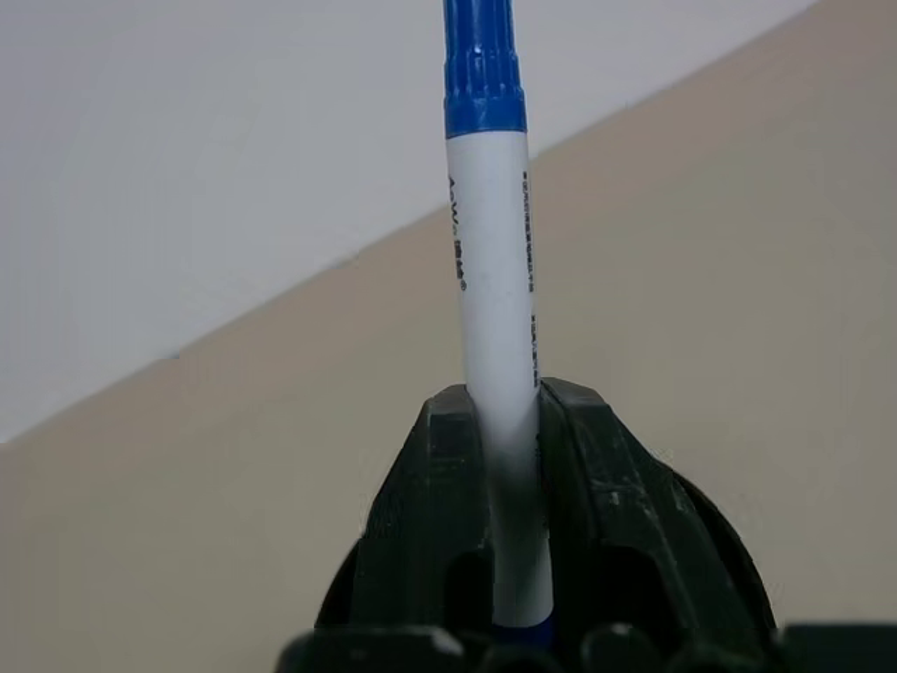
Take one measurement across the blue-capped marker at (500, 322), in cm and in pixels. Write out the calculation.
Actual size ≈ 1.2 cm
Edges: (463, 325), (534, 320)
Size in pixels = √((534 - 463)² + (325 - 320)²) = 71 px
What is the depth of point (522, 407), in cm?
8.9
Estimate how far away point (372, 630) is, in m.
0.054
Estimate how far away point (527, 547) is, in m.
0.092
